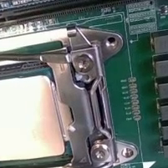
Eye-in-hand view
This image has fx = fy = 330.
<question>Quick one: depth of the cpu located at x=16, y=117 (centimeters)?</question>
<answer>Estimated at 15.0 centimeters.</answer>
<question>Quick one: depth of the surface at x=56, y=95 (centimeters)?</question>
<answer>About 14.5 centimeters from the camera.</answer>
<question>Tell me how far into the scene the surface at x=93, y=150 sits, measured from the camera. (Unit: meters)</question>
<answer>Somewhere near 0.156 meters.</answer>
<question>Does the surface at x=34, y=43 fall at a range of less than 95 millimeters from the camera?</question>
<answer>no</answer>
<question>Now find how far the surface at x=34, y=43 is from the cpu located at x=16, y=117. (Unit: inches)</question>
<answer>I'd say 1.4 inches.</answer>
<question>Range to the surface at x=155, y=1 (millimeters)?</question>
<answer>133 millimeters.</answer>
